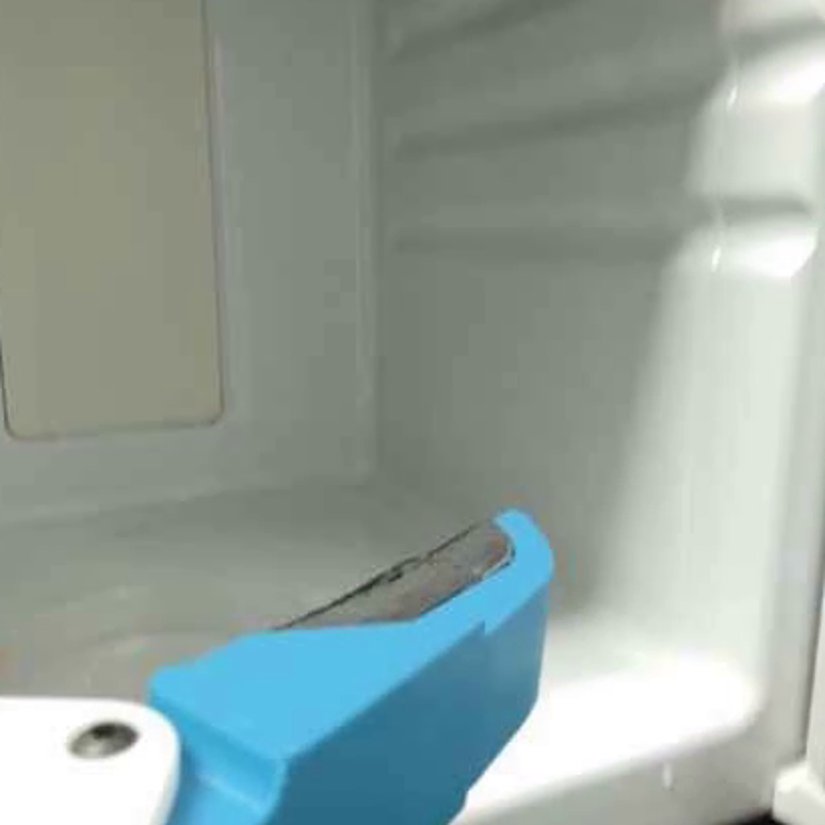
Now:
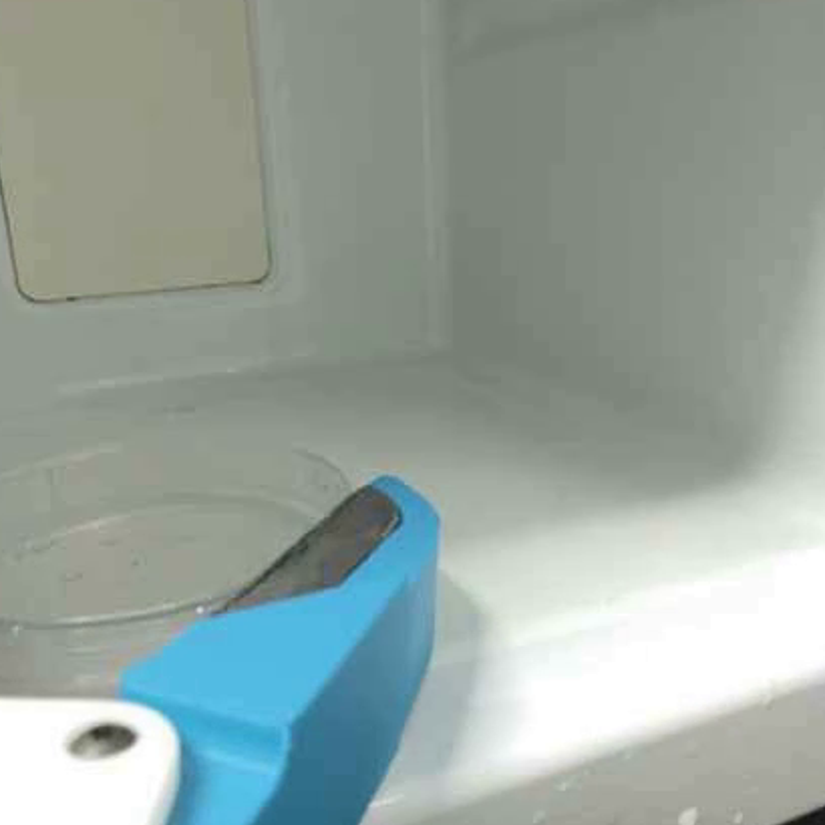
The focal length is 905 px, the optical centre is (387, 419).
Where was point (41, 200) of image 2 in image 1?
[31, 354]
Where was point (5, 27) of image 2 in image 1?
[12, 218]
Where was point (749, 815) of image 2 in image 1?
out of view
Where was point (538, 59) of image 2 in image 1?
[444, 262]
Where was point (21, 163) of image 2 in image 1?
[17, 325]
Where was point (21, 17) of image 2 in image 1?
[26, 210]
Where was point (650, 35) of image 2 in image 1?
[523, 266]
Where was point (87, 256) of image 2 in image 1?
[67, 399]
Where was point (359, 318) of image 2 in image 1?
[295, 452]
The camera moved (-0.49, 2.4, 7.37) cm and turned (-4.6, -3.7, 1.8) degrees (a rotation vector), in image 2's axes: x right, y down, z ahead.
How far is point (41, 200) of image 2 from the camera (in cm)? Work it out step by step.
Match in image 1: (31, 354)
Lens distortion: small
Without the rotation = (31, 354) rotated by (4.6, 3.7, -1.8) degrees = (91, 293)
Parallax in y = 293 - 200 = 93 px
Pixels from centre = 293 - 419 = -126 px
Depth = (focal length * move down - pixels from centre * move ahead) / parallax = (905 * 2.4 - (-126) * 7.37) / 93 = (2172 - (-928.62)) / 93 = 3100.62 / 93 = 33.3 cm
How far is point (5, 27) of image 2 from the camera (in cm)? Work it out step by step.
Match in image 1: (12, 218)
Lens distortion: small
Without the rotation = (12, 218) rotated by (4.6, 3.7, -1.8) degrees = (65, 157)
Parallax in y = 157 - 27 = 130 px
Pixels from centre = 157 - 419 = -262 px
Depth = (focal length * move down - pixels from centre * move ahead) / parallax = (905 * 2.4 - (-262) * 7.37) / 130 = (2172 - (-1930.94)) / 130 = 4102.94 / 130 = 31.6 cm
